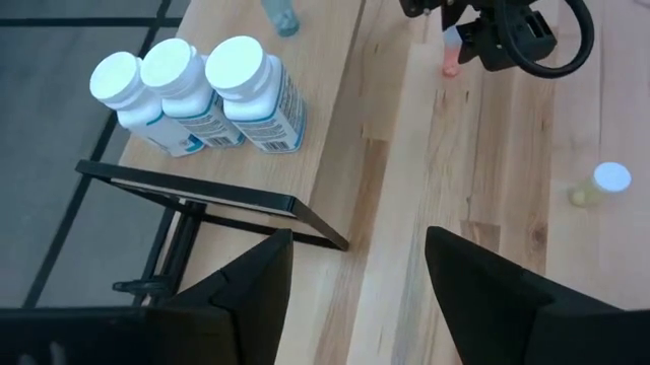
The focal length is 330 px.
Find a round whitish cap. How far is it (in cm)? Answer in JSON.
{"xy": [116, 84], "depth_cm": 21.9}
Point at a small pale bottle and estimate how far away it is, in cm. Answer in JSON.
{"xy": [607, 181], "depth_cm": 27.8}
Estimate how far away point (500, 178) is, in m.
0.361
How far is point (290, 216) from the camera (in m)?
0.237
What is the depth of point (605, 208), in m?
0.326
